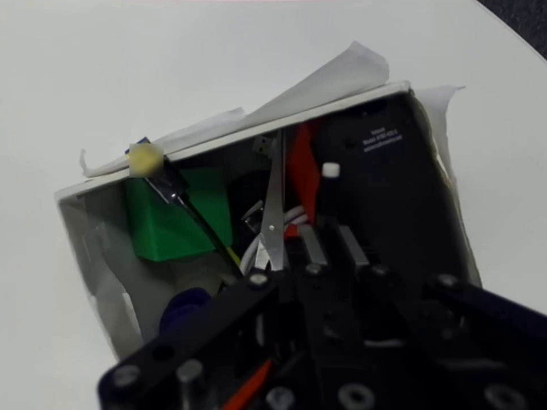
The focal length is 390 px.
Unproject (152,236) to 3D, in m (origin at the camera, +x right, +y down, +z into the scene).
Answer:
(-0.065, 0.017, 0.205)

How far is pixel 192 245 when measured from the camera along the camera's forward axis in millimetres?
215

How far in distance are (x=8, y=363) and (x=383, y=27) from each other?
40.1 cm

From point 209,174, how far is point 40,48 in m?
0.17

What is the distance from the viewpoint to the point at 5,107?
0.911 ft

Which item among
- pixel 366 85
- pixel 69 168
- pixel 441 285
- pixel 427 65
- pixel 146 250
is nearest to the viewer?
pixel 441 285

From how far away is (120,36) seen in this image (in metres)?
0.26

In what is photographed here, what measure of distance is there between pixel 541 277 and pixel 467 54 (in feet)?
0.54

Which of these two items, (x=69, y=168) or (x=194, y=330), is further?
(x=69, y=168)

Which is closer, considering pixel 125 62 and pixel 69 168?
pixel 125 62

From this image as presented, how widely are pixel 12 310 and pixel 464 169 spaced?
1.211 ft

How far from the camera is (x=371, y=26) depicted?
25.3cm

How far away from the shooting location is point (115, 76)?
0.27m

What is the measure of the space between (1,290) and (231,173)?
22.6cm

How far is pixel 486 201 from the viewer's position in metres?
0.28

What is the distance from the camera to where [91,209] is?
0.661 ft

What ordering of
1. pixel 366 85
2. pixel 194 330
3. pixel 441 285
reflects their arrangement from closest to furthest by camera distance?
pixel 194 330 → pixel 441 285 → pixel 366 85

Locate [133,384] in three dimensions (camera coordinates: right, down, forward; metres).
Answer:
(-0.029, 0.037, 0.078)

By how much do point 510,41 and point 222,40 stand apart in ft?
0.59

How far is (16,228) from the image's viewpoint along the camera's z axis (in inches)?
11.80

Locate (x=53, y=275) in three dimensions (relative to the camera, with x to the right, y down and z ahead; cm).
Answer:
(-18.0, 5.8, 30.8)

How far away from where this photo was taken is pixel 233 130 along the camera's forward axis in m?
0.17

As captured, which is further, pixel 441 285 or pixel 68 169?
pixel 68 169
